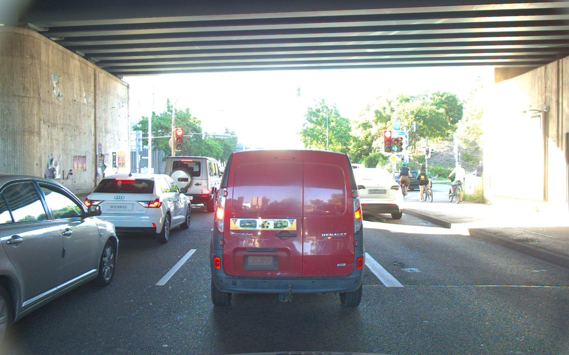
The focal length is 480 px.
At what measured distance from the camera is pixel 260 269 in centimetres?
506

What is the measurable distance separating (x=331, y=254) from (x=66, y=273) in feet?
9.19

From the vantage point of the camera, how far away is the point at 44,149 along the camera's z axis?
41.9 ft

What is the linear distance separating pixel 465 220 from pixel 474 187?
8.15 m

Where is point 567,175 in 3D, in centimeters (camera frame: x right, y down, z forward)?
(827, 3, 1423)

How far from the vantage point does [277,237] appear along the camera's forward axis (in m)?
5.05

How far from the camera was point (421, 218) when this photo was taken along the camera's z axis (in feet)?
52.0

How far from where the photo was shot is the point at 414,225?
13971 millimetres

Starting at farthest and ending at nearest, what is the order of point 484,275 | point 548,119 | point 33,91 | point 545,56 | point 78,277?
point 545,56, point 548,119, point 33,91, point 484,275, point 78,277

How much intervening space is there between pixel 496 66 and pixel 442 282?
13.6m

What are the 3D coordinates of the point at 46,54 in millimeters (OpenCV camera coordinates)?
(-6513, -3072, 12843)

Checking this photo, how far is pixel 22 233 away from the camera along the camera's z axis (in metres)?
4.17

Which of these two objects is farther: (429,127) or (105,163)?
(429,127)

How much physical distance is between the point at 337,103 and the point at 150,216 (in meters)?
63.9

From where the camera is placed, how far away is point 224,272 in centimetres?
504

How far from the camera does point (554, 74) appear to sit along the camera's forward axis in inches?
590

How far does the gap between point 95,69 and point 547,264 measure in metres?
14.6

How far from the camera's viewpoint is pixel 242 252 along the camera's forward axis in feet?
16.6

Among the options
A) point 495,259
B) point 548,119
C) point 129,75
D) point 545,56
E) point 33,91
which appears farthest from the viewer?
point 129,75

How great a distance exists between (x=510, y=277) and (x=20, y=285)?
644 centimetres

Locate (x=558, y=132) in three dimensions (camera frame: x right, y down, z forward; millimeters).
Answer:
(8307, -1250, 14779)

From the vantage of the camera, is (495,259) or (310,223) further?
(495,259)

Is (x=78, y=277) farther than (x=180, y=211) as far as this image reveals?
No
